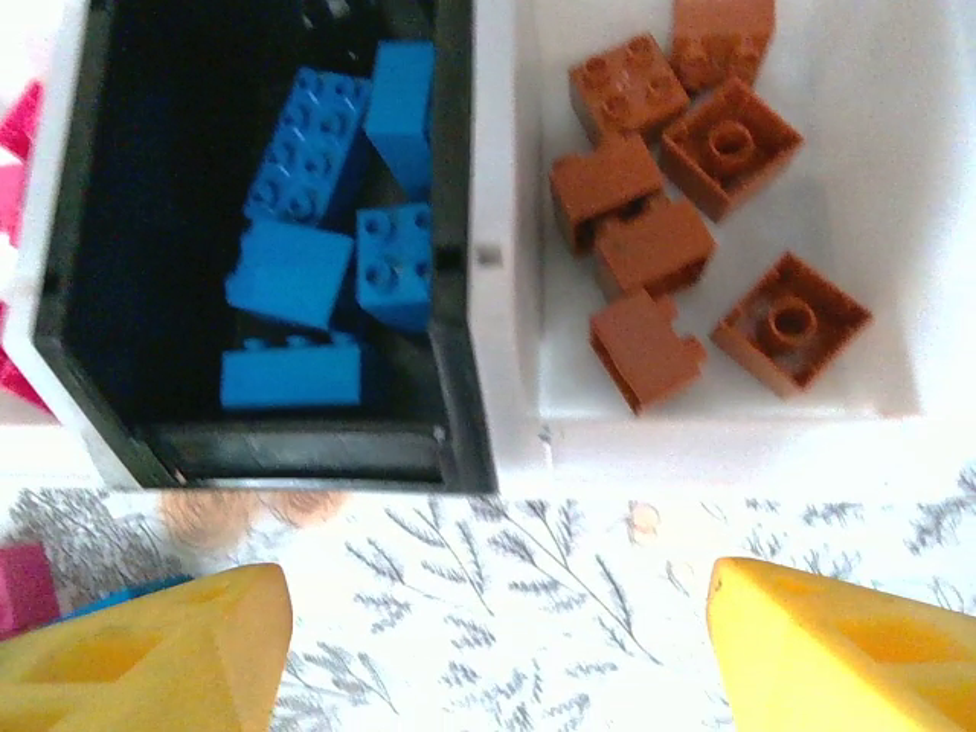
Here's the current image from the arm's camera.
<question>Suppose I flip the picture like a mirror. Where does the blue lego @ (394, 258) land relative to the pink brick @ (28, 601): right or left?</question>
<answer>left</answer>
<question>From the camera's view, would pushing the blue plastic brick @ (398, 121) on its right side make it slide toward the pink brick @ (28, 601)?</question>
<answer>yes</answer>
